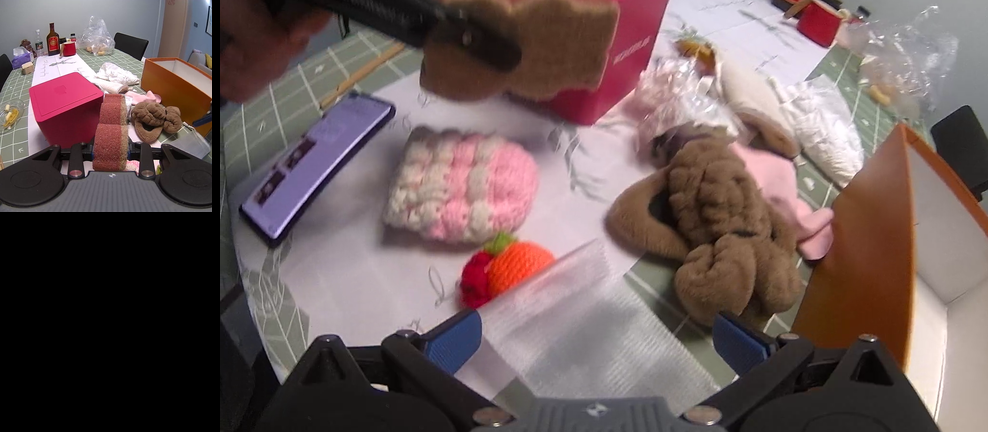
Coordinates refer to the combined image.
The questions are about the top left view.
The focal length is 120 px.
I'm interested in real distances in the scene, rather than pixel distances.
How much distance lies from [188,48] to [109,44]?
7.233ft

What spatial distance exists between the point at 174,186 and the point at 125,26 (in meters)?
1.359

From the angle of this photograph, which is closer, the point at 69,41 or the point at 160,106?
the point at 160,106

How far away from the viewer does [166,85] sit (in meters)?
0.332

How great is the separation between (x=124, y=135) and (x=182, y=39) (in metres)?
2.669

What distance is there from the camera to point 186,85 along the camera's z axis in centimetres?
26.9

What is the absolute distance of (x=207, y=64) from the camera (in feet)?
6.464

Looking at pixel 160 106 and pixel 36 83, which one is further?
pixel 36 83

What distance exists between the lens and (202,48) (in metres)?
2.078

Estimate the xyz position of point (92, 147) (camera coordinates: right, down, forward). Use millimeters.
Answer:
(-13, 38, 108)

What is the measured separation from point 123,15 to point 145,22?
318mm

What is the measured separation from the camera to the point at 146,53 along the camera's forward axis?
1435 millimetres

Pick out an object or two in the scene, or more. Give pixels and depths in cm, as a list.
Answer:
- red box (66,104): 17.9 cm

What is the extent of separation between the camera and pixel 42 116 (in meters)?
0.159

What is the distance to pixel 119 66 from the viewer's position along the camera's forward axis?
0.605 m

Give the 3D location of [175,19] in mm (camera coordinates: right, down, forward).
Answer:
(1415, -1823, 1740)

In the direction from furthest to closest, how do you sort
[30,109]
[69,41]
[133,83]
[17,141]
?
1. [69,41]
2. [133,83]
3. [30,109]
4. [17,141]

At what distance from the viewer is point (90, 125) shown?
220 millimetres
